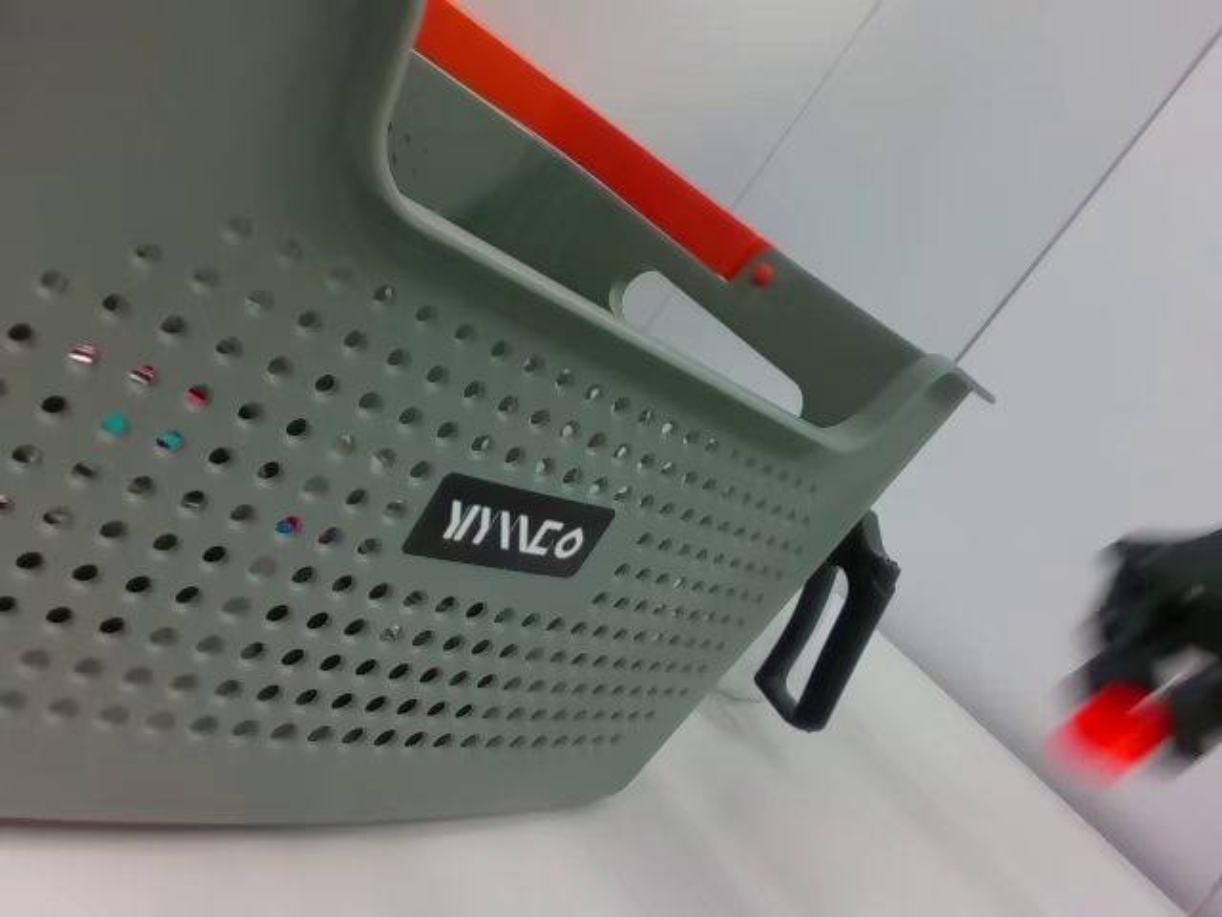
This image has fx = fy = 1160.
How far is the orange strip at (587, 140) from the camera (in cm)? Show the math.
Actual size ≈ 2.1 cm
Edge pixels: (574, 159), (604, 119)
Size in the image = √((604 - 574)² + (159 - 119)²) = 50 px
Distance from the camera = focal length × actual size / size in the image = 1160 × 2.1 / 50 = 48.7 cm
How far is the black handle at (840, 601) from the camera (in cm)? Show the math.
Actual size ≈ 10.1 cm
Edge pixels: (782, 716), (879, 527)
Size in the image = √((879 - 782)² + (716 - 527)²) = 212 px
Distance from the camera = focal length × actual size / size in the image = 1160 × 10.1 / 212 = 55.3 cm
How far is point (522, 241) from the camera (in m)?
0.516
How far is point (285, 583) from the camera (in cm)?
23.7
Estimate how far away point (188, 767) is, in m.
0.253
